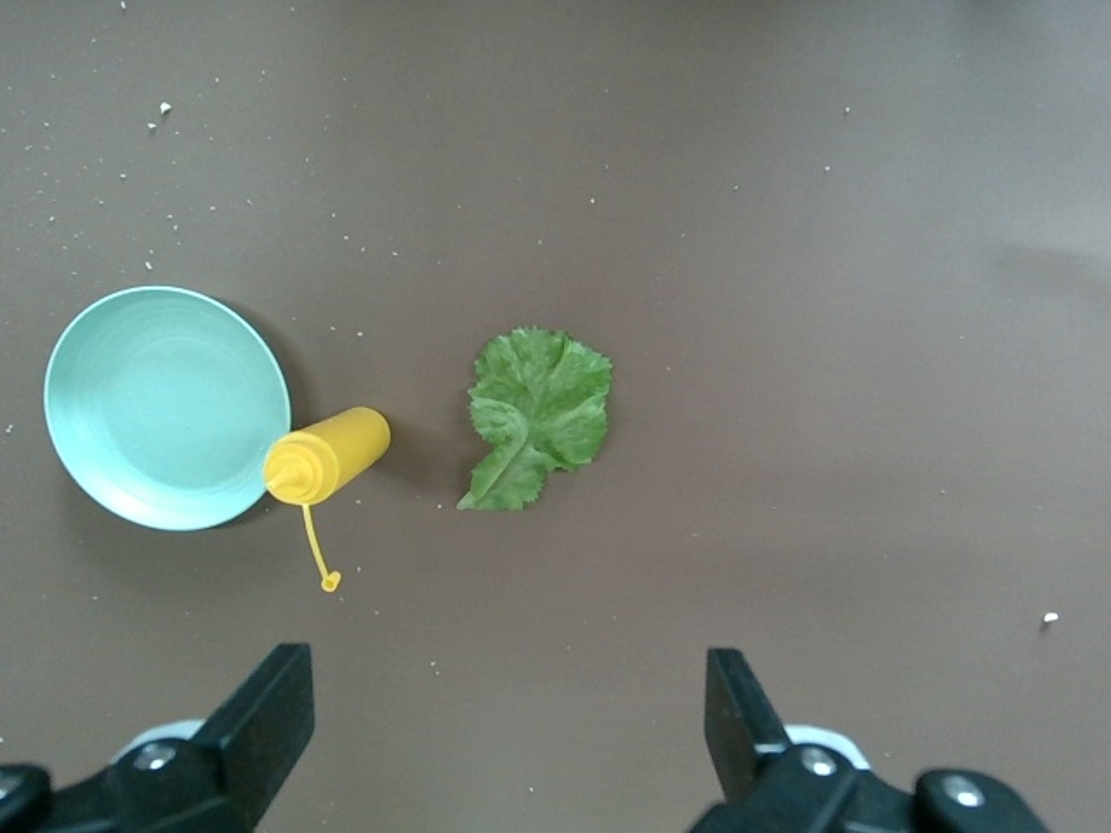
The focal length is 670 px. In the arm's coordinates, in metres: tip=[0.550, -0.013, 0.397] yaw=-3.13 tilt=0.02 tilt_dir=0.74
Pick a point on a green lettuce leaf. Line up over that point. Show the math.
Green lettuce leaf: at (539, 417)
Spot straight below the gripper: (550, 430)
Offset right in the picture ≈ -0.010 m
Offset up in the picture ≈ 0.010 m
Picture right, in the arm's axes = (cos(yaw), sin(yaw)) = (cos(-3.13), sin(-3.13)) = (-1.000, -0.012)
Picture up, in the arm's axes = (-sin(yaw), cos(yaw)) = (0.012, -1.000)
Move = offset right × picture right + offset up × picture up = -0.010 × (-1.000, -0.012) + 0.010 × (0.012, -1.000) = (0.010, -0.010) m
Goal = tip + move = (0.550, -0.013) + (0.010, -0.010) = (0.560, -0.023) m
Length of the move = √(0.010² + (-0.010)²) = 0.014 m
Already lined up (within 0.02 m)? 0.014 < 0.02, so yes
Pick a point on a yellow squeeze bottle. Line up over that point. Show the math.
Yellow squeeze bottle: at (325, 455)
Spot straight below the gripper: (550, 430)
Offset right in the picture ≈ -0.139 m
Offset up in the picture ≈ 0.005 m (as if seen from straight overhead; perspective puts the point's pixel below the landing spot)
Picture right, in the arm's axes = (cos(yaw), sin(yaw)) = (cos(-3.13), sin(-3.13)) = (-1.000, -0.012)
Picture up, in the arm's axes = (-sin(yaw), cos(yaw)) = (0.012, -1.000)
Move = offset right × picture right + offset up × picture up = -0.139 × (-1.000, -0.012) + 0.005 × (0.012, -1.000) = (0.139, -0.003) m
Goal = tip + move = (0.550, -0.013) + (0.139, -0.003) = (0.689, -0.016) m
Length of the move = √(0.139² + (-0.003)²) = 0.139 m
Already lined up (within 0.02 m)? 0.139 ≥ 0.02, so no
